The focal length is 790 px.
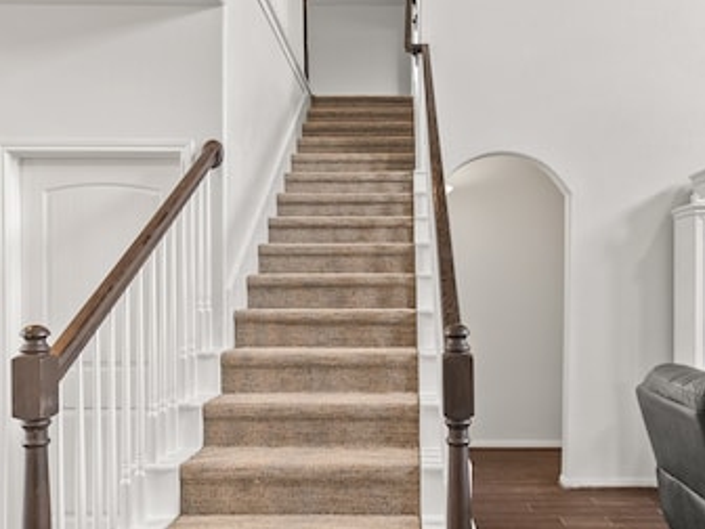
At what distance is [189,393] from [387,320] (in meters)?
0.94

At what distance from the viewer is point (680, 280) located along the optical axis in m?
5.08

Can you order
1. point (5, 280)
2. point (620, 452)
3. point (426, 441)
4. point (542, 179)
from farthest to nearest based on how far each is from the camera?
point (542, 179) > point (620, 452) > point (5, 280) > point (426, 441)

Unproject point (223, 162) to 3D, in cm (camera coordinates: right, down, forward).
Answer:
(-58, -46, 366)

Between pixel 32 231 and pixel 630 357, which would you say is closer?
pixel 32 231

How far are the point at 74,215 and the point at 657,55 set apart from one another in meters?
3.96

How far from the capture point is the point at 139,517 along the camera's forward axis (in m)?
2.69

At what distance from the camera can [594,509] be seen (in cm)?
462

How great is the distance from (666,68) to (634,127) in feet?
1.51

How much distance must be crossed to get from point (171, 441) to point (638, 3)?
173 inches

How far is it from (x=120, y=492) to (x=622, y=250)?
383cm

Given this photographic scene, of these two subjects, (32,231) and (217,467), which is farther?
(32,231)

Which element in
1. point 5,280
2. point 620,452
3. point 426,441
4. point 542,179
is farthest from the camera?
point 542,179

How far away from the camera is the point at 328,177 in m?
5.12

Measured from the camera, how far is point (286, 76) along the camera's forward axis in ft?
18.7

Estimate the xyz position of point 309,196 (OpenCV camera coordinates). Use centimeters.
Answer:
(-25, -40, 481)

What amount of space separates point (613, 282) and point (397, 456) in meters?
3.01

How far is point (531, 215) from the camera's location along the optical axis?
6631 mm

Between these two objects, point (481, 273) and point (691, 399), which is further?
point (481, 273)

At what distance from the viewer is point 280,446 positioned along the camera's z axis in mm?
3096

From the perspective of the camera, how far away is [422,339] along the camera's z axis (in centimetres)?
322

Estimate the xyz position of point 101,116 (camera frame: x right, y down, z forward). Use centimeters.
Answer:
(-113, -67, 373)

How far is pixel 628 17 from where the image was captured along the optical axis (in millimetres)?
5459
